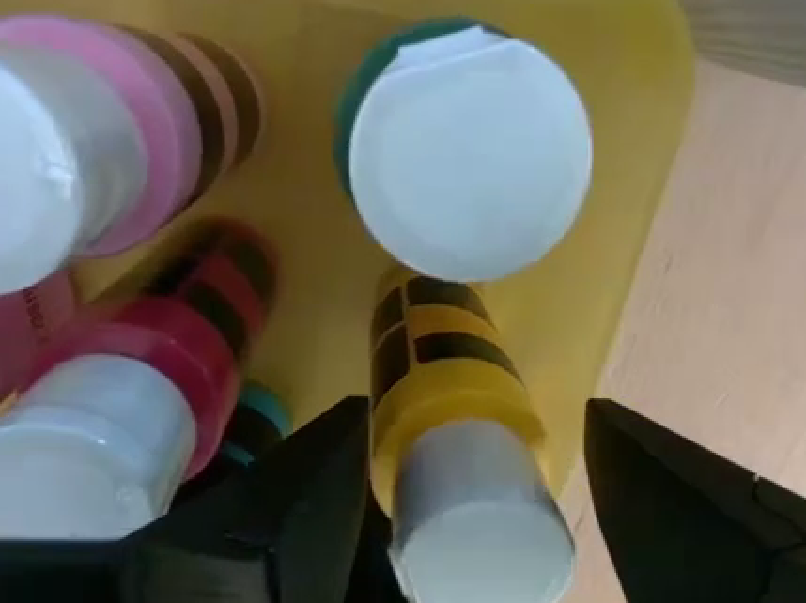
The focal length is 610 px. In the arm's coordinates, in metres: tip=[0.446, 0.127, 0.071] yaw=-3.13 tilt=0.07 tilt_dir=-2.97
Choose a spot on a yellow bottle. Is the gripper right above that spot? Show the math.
Yellow bottle: at (461, 466)
Where the gripper would land: (475, 423)
Error right in the image ~ -0.005 m
Error up in the image ~ 0.004 m
Image right, in the arm's axes = (cos(yaw), sin(yaw)) = (cos(-3.13), sin(-3.13)) = (-1.000, -0.012)
Image up, in the arm's axes = (-sin(yaw), cos(yaw)) = (0.012, -1.000)
Move = error right * image right + error up * image up = -0.005 * (-1.000, -0.012) + 0.004 * (0.012, -1.000) = (0.005, -0.004) m
Target = tip + move = (0.446, 0.127) + (0.005, -0.004) = (0.451, 0.123) m
Length of the move = sqrt(0.005**2 + (-0.004)**2) = 0.006 m
Lined up (within 0.02 m)? 0.006 < 0.02, so yes
